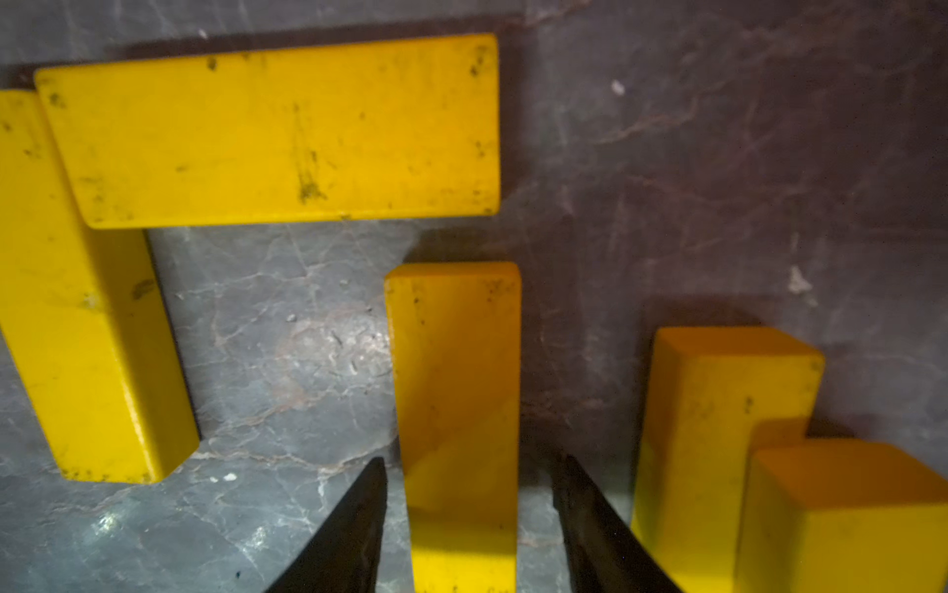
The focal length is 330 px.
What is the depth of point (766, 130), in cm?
7.4
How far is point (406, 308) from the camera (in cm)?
7.2
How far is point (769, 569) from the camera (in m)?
0.07
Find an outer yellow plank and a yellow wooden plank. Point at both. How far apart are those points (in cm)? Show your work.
Outer yellow plank: pixel (452, 305), depth ≈ 7.1 cm
Yellow wooden plank: pixel (844, 526), depth ≈ 6.3 cm
Offset in the image plane ≈ 8.5 cm
Depth offset = 7.1 - 6.3 = 0.8 cm
Straight-line distance = √(offset in the image plane² + depth offset²) = √(8.5² + 0.8²) = 8.5 cm
